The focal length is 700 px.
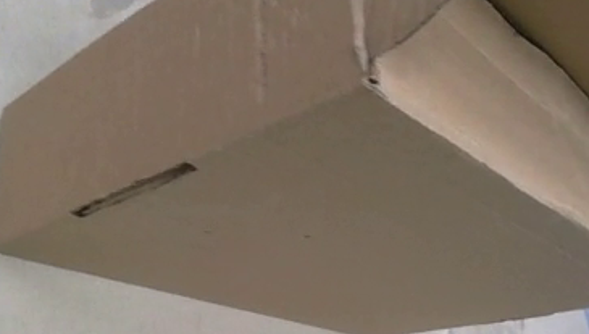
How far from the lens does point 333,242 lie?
0.834ft

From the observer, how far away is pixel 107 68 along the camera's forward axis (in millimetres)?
232

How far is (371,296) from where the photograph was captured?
0.326m

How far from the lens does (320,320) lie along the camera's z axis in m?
0.379

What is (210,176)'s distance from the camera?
0.658 feet

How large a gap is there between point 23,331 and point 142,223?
74mm

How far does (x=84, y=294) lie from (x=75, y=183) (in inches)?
3.05

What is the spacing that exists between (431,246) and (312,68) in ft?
0.375

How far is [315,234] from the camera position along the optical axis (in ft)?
0.809

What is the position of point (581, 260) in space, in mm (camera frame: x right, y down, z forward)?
(113, 37, 272)

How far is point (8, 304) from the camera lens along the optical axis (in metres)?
0.262

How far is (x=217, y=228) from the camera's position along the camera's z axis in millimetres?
239

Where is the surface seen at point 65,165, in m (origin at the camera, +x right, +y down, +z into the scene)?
(-0.078, 0.000, 0.237)

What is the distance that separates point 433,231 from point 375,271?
0.054m

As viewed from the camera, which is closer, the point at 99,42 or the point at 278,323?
the point at 99,42

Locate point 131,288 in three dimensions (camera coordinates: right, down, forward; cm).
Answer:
(-7.4, 5.5, 30.8)

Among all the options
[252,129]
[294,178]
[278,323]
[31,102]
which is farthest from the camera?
[278,323]

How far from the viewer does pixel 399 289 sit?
1.041 feet

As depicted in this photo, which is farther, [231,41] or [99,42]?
[99,42]

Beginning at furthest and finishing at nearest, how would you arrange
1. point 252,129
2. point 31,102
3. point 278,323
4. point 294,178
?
point 278,323
point 31,102
point 294,178
point 252,129

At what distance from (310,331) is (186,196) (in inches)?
7.98

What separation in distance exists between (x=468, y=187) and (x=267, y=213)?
0.213 ft

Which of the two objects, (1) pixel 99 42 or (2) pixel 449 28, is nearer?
(2) pixel 449 28
